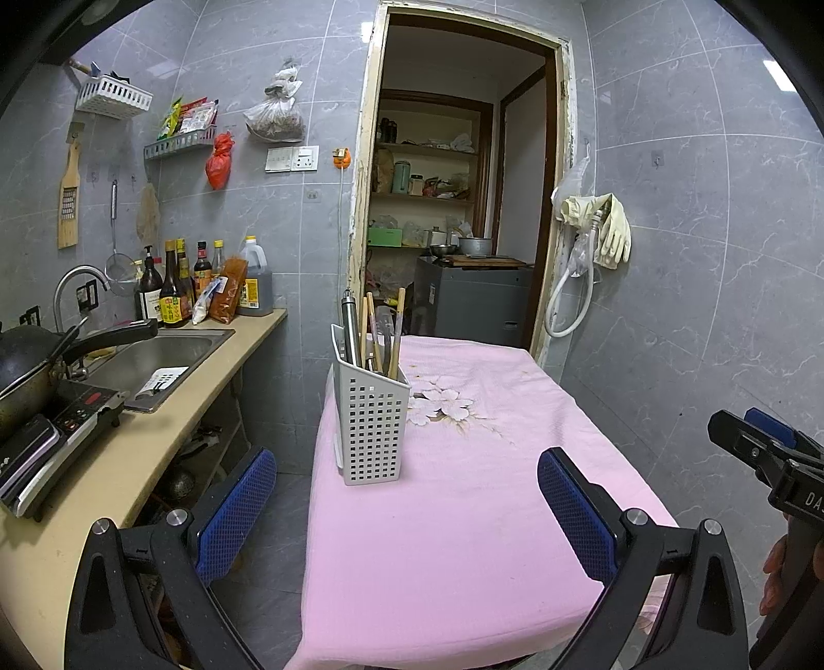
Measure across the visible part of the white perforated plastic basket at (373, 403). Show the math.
Physical size ≈ 7.4 cm
Edge pixels: (337, 405), (408, 402)
Apparent size = √((408 - 337)² + (405 - 402)²) = 71 px
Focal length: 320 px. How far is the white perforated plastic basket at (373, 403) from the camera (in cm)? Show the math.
Distance = focal length × physical size / apparent size = 320 × 7.4 / 71 = 33.4 cm
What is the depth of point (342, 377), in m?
0.30
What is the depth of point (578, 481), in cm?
8.1
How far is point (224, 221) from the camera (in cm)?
85.5
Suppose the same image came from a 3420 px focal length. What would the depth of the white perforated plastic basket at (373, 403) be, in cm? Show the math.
Distance = focal length × physical size / apparent size = 3420 × 7.4 / 71 = 356.5 cm
